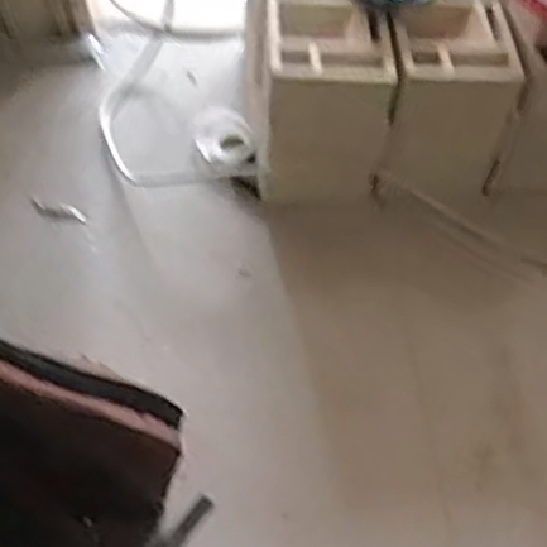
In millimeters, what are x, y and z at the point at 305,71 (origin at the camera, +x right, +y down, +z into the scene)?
(51, -324, 1404)

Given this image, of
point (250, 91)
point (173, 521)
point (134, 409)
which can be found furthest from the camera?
point (250, 91)

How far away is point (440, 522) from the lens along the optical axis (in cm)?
128.5

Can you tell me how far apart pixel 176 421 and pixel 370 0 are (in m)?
0.837

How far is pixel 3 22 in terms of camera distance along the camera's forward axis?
186.3 centimetres

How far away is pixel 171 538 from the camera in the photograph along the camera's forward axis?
123.4cm

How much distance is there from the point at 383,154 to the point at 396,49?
193mm

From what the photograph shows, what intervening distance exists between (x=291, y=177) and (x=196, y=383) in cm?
44.8

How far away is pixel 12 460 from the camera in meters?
1.020

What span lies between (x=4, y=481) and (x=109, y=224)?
2.089 feet

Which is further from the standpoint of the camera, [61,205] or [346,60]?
[61,205]

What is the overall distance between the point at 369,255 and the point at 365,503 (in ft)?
1.665

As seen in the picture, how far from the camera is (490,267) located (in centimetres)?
160.8

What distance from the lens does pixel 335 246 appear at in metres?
1.623

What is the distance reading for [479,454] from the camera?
1.360m

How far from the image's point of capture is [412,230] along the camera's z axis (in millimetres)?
1624

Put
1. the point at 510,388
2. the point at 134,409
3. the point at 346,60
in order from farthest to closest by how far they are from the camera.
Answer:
the point at 510,388 > the point at 346,60 > the point at 134,409

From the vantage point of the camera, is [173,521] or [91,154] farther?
[91,154]

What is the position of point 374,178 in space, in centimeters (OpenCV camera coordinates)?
(18.5, -17.3, 159.2)

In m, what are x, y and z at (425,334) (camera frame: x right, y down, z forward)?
(0.282, 0.113, 1.611)

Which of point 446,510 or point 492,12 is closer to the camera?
point 446,510

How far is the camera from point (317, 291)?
1.623 meters

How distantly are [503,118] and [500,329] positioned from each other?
1.279 ft
